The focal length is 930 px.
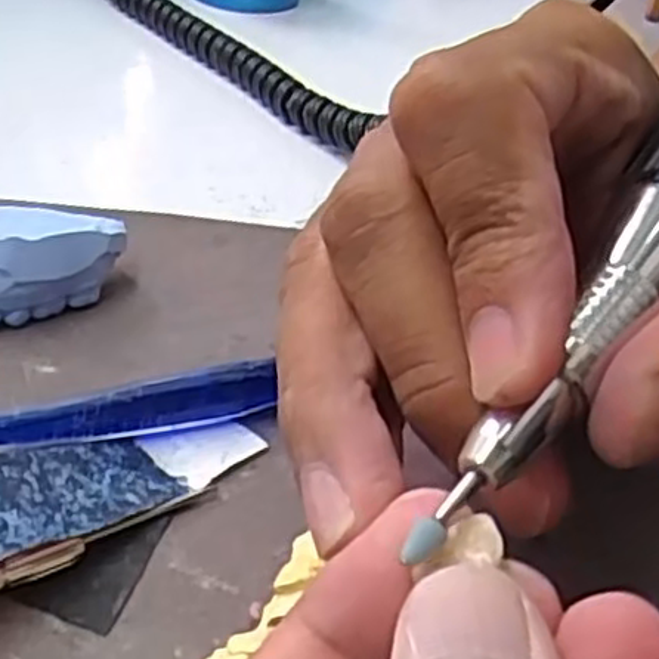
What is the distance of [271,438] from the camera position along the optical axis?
0.212m

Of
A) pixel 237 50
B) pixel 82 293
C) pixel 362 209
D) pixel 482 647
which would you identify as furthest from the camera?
pixel 237 50

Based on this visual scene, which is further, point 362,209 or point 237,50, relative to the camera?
point 237,50

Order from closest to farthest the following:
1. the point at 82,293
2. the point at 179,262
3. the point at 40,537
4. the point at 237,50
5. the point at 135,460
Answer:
the point at 40,537 → the point at 135,460 → the point at 82,293 → the point at 179,262 → the point at 237,50

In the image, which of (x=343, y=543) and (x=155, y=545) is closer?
(x=343, y=543)

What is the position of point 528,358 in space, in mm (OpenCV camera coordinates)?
(25, 3, 122)

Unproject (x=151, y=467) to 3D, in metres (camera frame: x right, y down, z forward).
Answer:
(-0.038, 0.029, 0.199)

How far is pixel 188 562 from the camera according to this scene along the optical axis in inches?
7.19

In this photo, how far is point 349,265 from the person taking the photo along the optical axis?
0.140 m

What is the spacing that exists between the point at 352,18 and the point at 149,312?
0.289m

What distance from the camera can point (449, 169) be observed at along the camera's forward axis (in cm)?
12.9

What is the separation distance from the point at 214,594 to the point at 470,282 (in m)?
0.085

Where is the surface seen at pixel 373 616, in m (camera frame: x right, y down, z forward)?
(0.005, 0.034, 0.118)

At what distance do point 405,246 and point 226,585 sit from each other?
80 millimetres

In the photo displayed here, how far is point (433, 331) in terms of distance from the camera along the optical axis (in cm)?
13.3

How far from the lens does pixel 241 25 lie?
17.83 inches

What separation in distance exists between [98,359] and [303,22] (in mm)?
288

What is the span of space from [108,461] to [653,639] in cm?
11.7

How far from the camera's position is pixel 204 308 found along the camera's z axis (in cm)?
25.0

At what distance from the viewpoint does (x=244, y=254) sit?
0.272m

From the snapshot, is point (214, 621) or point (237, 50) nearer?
point (214, 621)

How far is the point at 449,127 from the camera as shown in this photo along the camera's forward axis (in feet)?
0.421

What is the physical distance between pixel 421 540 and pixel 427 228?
44 millimetres
